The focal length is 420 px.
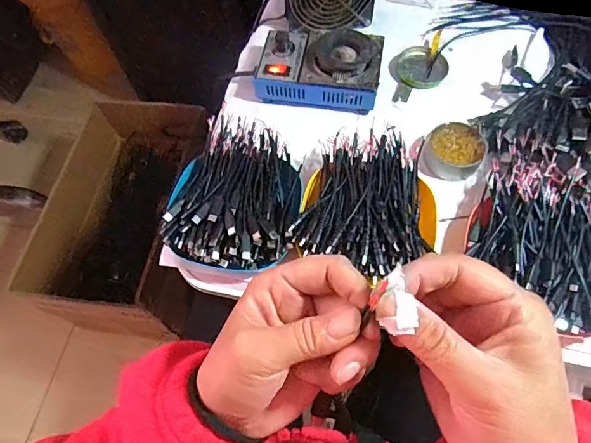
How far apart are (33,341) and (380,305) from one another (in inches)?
45.54

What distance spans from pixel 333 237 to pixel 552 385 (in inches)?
8.98

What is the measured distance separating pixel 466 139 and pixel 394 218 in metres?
0.152

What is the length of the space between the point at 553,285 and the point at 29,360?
1.190 m

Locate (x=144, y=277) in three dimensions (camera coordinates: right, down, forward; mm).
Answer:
(-256, 95, 717)

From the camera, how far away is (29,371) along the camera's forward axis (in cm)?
108.2

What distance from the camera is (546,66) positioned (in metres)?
0.546

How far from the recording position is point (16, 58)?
125.5 cm

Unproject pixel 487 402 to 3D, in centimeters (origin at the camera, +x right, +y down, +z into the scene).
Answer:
(8.3, 7.9, 18.3)

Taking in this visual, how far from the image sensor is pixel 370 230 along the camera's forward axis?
0.401 meters

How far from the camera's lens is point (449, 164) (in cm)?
48.1

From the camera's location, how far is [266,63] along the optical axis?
0.527 m

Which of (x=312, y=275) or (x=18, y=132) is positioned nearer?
(x=312, y=275)

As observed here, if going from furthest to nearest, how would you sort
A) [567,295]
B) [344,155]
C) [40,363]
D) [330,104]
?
[40,363]
[330,104]
[344,155]
[567,295]

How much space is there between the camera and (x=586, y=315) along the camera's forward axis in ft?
1.208

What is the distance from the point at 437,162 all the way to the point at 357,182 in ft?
0.383

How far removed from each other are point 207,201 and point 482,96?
374mm

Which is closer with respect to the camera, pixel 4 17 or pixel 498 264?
pixel 498 264

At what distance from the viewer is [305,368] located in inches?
9.15

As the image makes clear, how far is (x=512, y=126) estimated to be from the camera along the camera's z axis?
47.7cm

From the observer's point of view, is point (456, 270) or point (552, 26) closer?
point (456, 270)

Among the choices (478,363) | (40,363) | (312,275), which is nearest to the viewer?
(478,363)

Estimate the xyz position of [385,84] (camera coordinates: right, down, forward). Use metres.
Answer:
(0.116, -0.177, 0.549)
